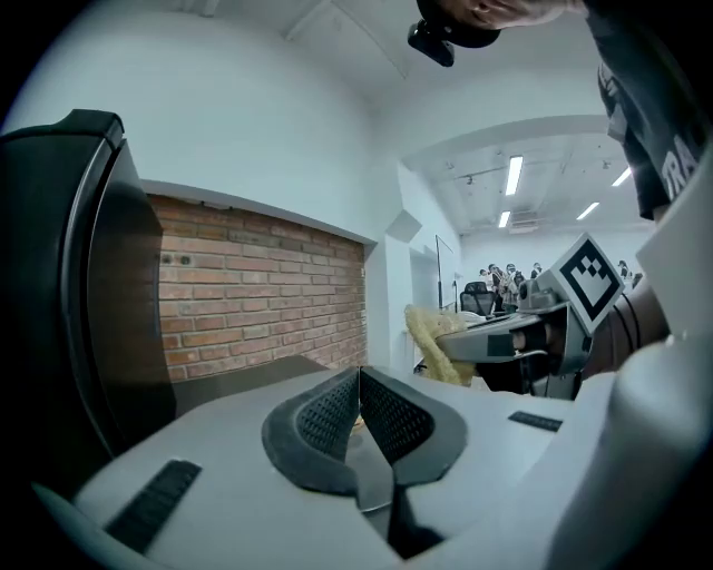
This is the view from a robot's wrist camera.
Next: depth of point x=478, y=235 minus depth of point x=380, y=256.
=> I'd say 123.5 in.
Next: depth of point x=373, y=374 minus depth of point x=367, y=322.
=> I'd say -45.5 in.
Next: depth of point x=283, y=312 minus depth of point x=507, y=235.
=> I'd say -119.3 in.
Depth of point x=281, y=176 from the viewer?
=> Point x=281, y=176 sits about 24.7 in away.
